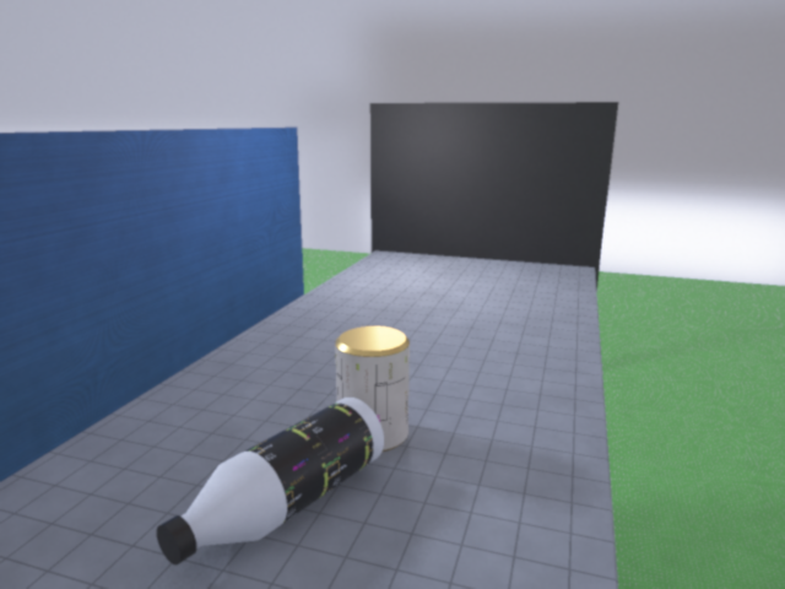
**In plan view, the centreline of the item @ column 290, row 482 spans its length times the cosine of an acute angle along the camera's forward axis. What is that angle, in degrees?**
38 degrees.

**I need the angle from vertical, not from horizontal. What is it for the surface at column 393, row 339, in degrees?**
90 degrees.

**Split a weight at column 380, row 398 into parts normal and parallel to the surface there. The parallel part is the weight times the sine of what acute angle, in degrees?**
90 degrees.

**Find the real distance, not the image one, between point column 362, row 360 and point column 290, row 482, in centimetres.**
13.6 centimetres.

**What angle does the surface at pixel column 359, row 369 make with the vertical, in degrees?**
0 degrees.

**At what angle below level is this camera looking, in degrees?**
17 degrees.

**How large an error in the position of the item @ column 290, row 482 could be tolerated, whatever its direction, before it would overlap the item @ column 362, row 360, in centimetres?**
0.5 centimetres.

